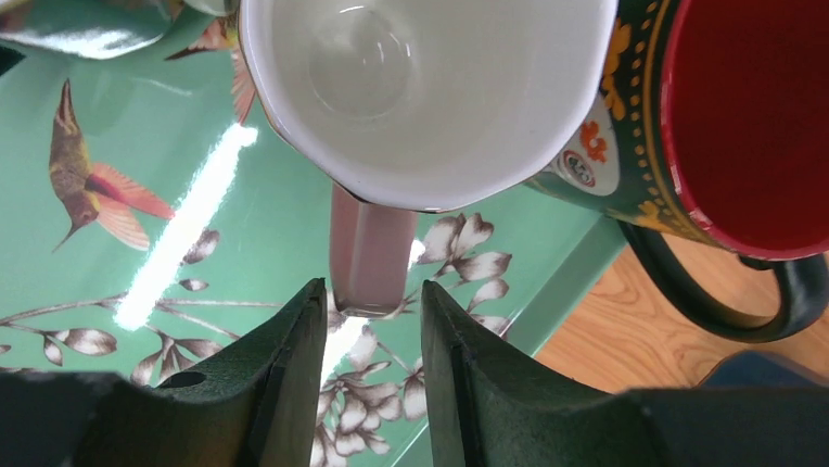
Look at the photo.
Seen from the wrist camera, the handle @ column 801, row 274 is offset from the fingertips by 14 centimetres to the right.
